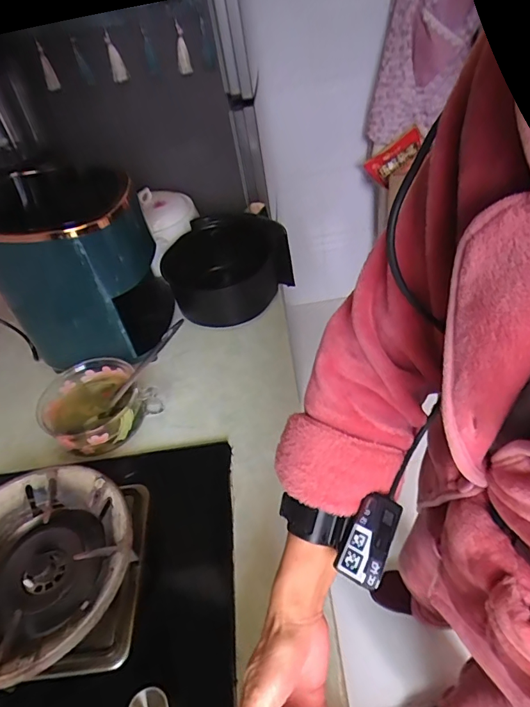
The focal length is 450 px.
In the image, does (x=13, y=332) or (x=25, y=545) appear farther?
(x=13, y=332)

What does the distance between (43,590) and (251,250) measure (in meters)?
0.71

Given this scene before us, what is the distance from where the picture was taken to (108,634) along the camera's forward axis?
1.591ft

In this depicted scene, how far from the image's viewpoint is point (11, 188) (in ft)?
2.51

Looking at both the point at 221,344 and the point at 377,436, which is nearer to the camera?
the point at 377,436

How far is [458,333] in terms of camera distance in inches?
9.05

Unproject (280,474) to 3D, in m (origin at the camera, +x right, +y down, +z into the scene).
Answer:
(0.014, 0.107, 0.395)

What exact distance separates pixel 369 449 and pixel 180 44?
33.05 inches

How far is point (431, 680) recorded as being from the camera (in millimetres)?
1016

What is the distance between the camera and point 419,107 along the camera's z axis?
1372mm

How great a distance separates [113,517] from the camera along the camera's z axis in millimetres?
532

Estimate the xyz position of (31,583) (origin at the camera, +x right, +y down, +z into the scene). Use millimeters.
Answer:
(-270, 266, 519)

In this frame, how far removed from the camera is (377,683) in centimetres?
101.3

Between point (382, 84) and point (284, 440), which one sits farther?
point (382, 84)

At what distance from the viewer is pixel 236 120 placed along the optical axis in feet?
3.08

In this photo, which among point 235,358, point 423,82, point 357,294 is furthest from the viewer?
point 423,82

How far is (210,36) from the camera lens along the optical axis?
2.810 ft

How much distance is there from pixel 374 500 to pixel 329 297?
1801 millimetres

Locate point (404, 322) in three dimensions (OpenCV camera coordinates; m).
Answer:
(0.099, -0.022, 0.320)

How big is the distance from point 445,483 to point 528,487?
184mm

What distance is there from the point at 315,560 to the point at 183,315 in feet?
1.84

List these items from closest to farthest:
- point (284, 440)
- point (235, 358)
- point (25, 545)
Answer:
point (284, 440)
point (25, 545)
point (235, 358)

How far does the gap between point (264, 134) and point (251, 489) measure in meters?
1.11
